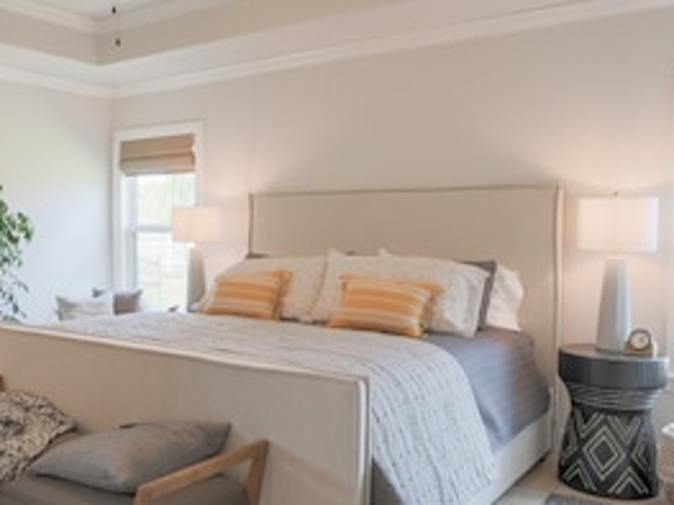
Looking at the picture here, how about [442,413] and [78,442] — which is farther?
[442,413]

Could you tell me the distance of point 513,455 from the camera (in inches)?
136

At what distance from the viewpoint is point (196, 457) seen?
2.18 metres

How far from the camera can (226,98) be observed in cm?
518

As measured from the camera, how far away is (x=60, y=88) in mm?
5393

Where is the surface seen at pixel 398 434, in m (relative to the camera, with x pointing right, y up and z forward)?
(0.19, -0.59, 2.33)

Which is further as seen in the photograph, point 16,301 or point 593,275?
point 16,301

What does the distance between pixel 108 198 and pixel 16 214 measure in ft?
3.07

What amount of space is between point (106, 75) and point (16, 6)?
103 centimetres

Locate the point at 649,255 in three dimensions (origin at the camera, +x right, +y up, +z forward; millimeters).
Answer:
(1580, -13, 3805)

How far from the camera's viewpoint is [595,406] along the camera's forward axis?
344cm

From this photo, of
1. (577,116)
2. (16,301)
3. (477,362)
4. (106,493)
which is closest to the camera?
(106,493)

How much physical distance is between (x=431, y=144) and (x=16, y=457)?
2977 mm

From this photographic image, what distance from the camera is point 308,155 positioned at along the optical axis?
4814 mm

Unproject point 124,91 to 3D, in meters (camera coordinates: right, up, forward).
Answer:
(-1.79, 1.35, 5.74)

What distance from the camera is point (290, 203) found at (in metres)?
4.81

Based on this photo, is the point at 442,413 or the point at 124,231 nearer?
the point at 442,413

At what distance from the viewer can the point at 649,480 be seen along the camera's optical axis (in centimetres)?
342

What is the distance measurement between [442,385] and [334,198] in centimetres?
213

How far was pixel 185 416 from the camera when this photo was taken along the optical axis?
7.79 feet

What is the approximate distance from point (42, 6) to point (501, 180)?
125 inches

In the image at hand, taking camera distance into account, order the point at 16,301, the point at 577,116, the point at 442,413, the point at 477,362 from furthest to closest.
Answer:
the point at 16,301 → the point at 577,116 → the point at 477,362 → the point at 442,413

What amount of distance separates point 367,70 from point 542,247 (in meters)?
1.58
